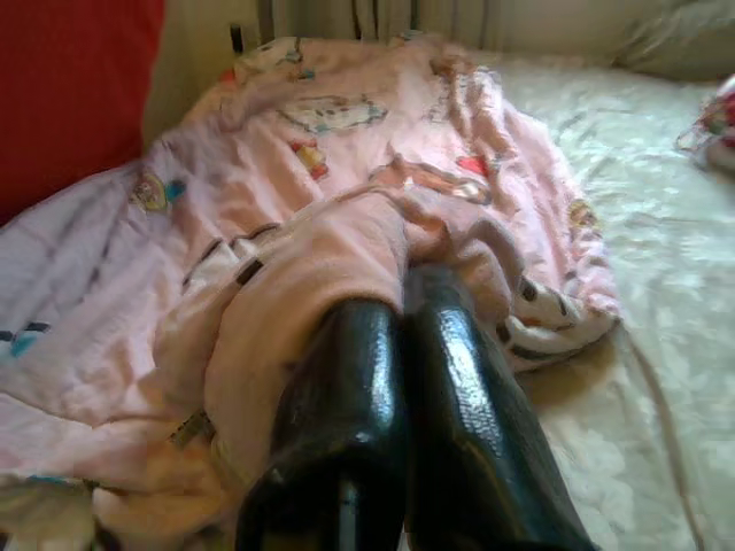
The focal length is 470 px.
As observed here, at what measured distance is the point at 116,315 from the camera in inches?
18.68

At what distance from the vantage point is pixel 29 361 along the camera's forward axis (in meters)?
0.41

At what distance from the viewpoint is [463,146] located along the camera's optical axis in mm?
826

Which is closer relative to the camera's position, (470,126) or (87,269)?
(87,269)

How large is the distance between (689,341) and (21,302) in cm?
69.9

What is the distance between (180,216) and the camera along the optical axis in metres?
0.63

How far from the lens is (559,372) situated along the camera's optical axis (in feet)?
1.54

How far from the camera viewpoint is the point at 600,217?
694mm

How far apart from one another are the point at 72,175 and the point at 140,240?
150 mm

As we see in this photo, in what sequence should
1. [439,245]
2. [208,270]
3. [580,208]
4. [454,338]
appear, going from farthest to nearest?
[580,208] → [208,270] → [439,245] → [454,338]

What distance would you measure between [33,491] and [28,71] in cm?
41.3

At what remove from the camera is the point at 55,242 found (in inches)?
20.42

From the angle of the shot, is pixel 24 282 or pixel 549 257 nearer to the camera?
pixel 24 282

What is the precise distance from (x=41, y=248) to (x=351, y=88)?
696mm

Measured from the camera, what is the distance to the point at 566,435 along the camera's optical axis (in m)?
0.42

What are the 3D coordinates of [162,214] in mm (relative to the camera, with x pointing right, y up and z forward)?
(-274, 77, 632)

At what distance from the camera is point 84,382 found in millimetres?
417

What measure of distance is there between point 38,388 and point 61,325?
6.8 cm

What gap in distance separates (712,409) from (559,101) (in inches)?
32.45

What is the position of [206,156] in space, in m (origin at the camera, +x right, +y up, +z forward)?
(-0.255, 0.185, 0.750)

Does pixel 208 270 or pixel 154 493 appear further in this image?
pixel 208 270

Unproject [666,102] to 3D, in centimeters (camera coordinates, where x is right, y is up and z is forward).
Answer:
(71.2, 39.2, 106.6)

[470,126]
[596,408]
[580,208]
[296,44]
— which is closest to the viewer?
[596,408]
